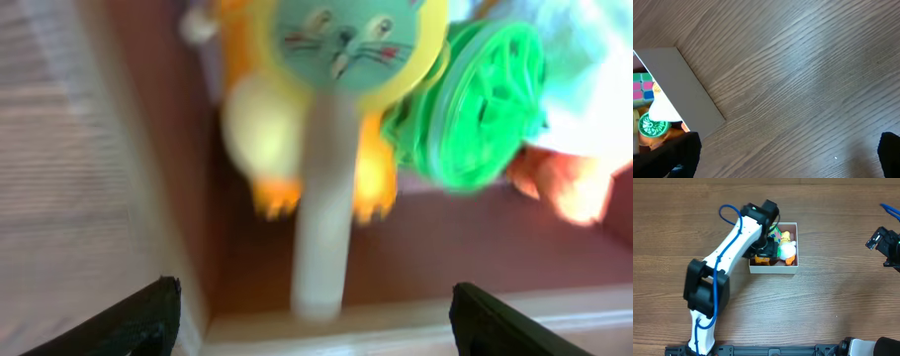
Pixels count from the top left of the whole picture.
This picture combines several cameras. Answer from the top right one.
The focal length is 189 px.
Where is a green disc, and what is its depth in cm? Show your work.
Pixel: (652, 126)
Edge pixels: (638, 120), (664, 133)
Span in the image = sqrt((664 - 638)^2 + (133 - 120)^2) = 29 px
True span ≈ 5.3 cm
Depth = focal length * true span / span in the image = 189 * 5.3 / 29 = 34.5 cm
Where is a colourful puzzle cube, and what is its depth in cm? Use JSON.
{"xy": [634, 89], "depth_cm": 35.7}
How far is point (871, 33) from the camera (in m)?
0.307
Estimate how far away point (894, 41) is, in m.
0.302
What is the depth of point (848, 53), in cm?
32.1
